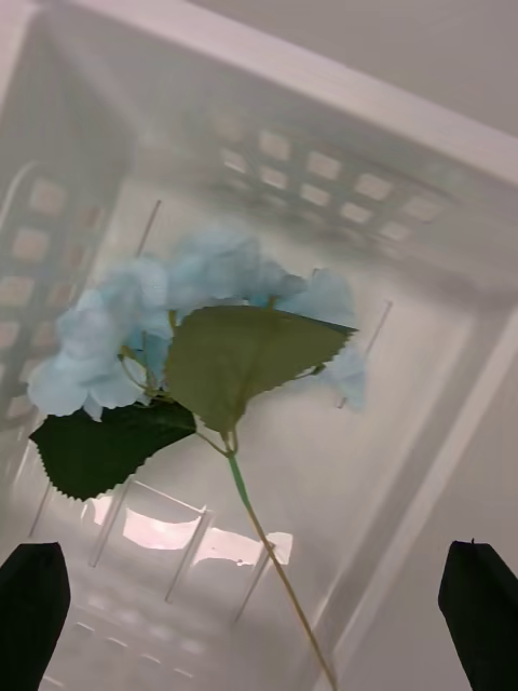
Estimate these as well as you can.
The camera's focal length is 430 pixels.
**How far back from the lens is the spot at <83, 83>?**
19.4 cm.

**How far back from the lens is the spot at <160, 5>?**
15.1 cm.

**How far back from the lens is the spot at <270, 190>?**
23.7 cm.

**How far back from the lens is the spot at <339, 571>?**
28.7 cm.

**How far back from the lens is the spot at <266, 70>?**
15.0 cm.

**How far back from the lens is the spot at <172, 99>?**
19.1 cm.

